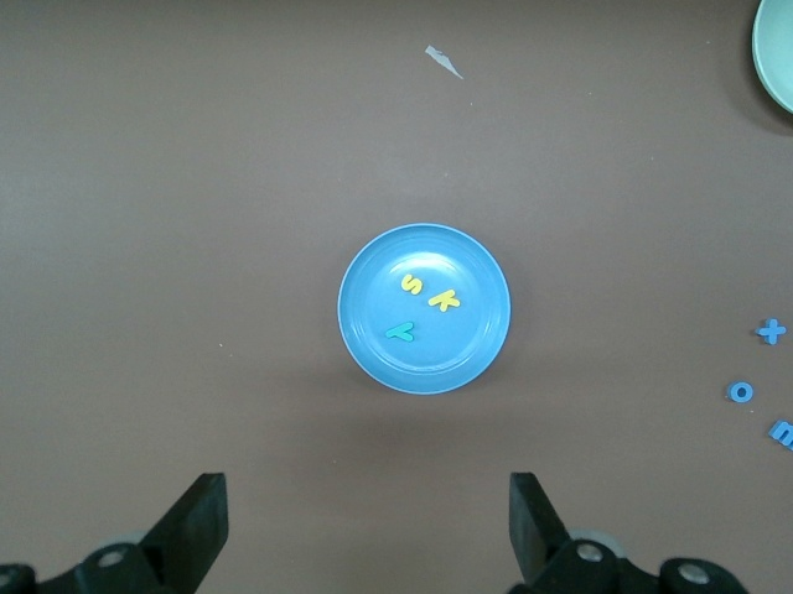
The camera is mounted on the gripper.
Query: What's the distance to the small pale scrap at pixel [436, 55] from the camera position in m? No need to be exact. Digits only.
Result: 0.55
Query: 0.1 m wide hole, the blue plate at pixel [423, 293] pass or not
Answer yes or no.
Result: no
Query: How long would a straight line from the small pale scrap at pixel [436, 55] to the blue plate at pixel [423, 293] be in m? No need to be exact. Digits only.
Result: 0.28
